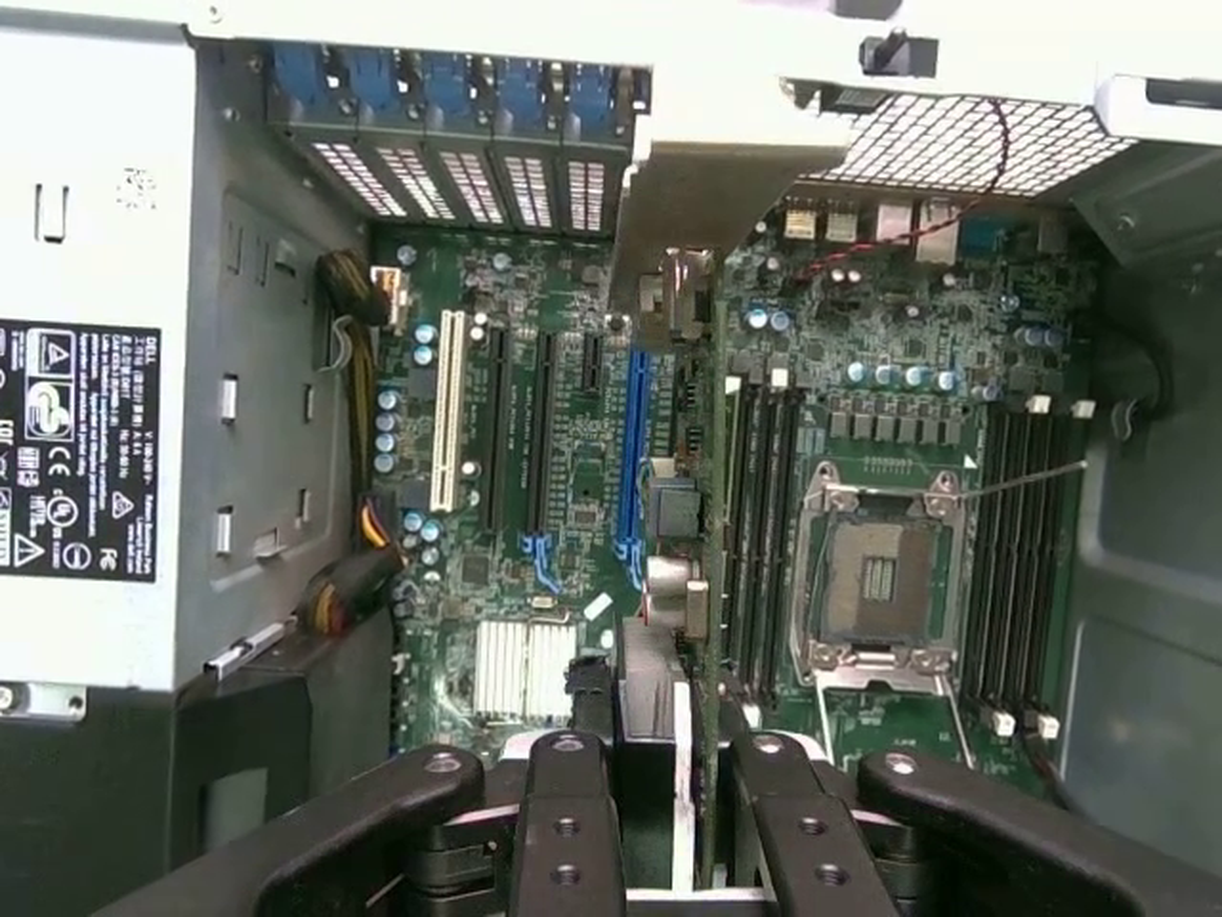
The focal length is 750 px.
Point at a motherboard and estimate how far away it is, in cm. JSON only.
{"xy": [778, 488], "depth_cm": 33.8}
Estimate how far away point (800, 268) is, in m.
0.334
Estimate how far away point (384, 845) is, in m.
0.091
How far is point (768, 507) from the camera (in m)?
0.339
